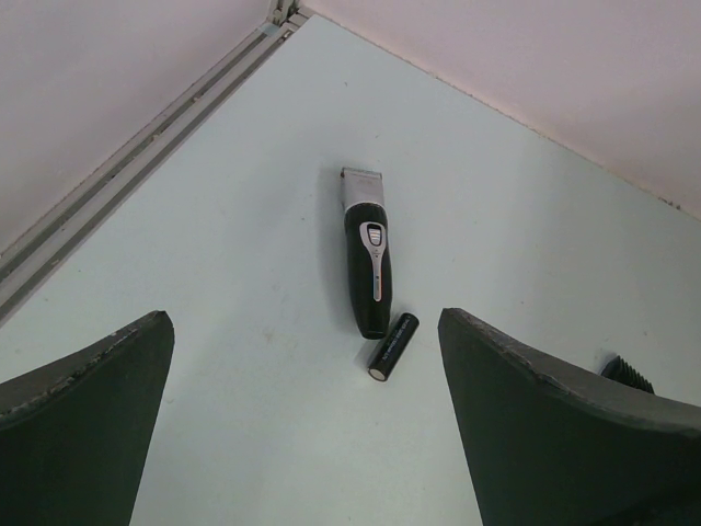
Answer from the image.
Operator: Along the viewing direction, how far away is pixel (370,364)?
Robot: About 40.0cm.
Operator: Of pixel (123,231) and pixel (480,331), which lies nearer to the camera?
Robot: Going with pixel (480,331).
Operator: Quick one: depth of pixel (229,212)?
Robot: I'd say 43.4cm.
